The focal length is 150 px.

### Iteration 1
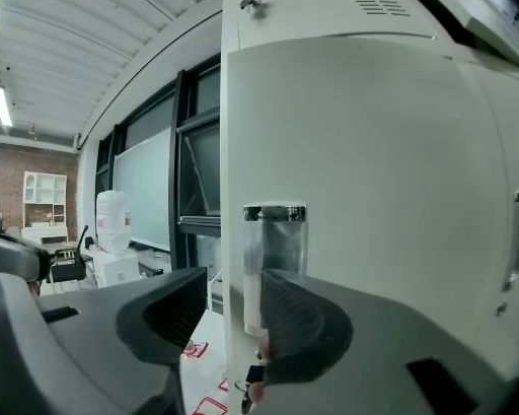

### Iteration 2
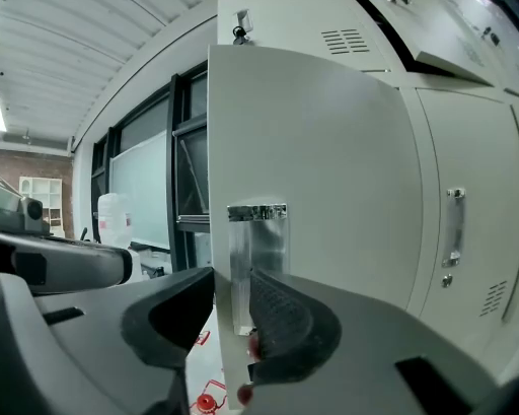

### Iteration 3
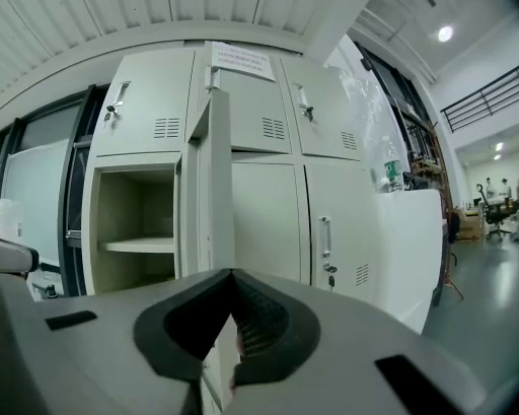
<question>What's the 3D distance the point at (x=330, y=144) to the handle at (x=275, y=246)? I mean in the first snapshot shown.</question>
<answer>9.5 cm</answer>
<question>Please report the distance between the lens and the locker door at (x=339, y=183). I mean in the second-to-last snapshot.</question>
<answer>12.4 cm</answer>
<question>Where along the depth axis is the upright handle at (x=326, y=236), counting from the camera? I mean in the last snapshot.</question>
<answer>42.0 cm</answer>
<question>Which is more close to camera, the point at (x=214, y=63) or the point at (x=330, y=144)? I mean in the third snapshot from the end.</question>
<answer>The point at (x=330, y=144)</answer>
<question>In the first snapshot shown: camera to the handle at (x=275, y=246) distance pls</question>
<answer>11.8 cm</answer>
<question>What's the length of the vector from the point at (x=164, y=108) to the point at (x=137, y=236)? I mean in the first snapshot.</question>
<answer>163.9 cm</answer>
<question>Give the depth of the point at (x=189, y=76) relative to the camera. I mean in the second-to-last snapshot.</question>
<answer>116.4 cm</answer>
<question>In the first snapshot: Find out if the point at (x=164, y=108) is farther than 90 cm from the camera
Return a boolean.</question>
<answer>True</answer>
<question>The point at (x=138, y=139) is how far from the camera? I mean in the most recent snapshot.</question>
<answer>29.6 cm</answer>
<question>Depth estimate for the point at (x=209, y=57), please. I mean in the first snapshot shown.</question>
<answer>98.6 cm</answer>
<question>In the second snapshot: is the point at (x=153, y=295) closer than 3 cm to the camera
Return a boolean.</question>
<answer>False</answer>
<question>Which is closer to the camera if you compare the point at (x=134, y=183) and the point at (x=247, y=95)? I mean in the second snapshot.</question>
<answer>The point at (x=247, y=95)</answer>
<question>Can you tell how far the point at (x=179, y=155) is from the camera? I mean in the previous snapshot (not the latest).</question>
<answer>119.7 cm</answer>
